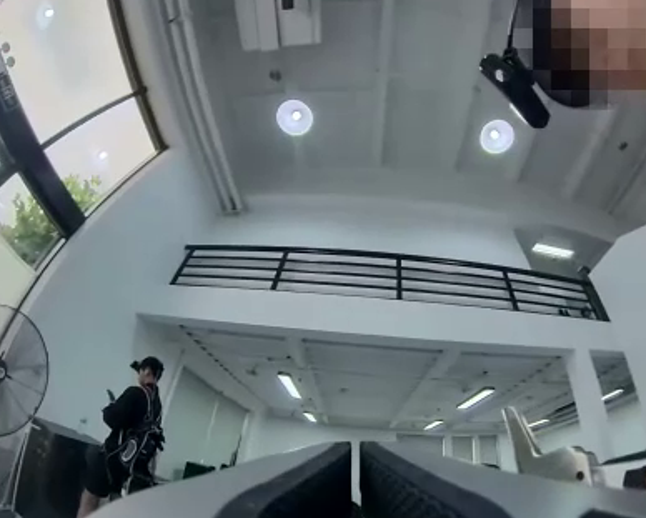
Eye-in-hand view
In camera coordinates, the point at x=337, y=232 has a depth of 384.4 centimeters.
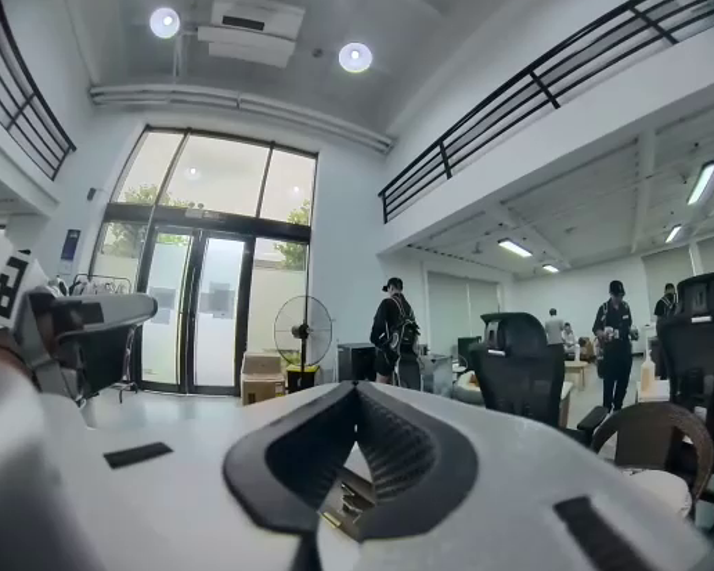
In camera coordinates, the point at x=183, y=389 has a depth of 218.7 centimeters.
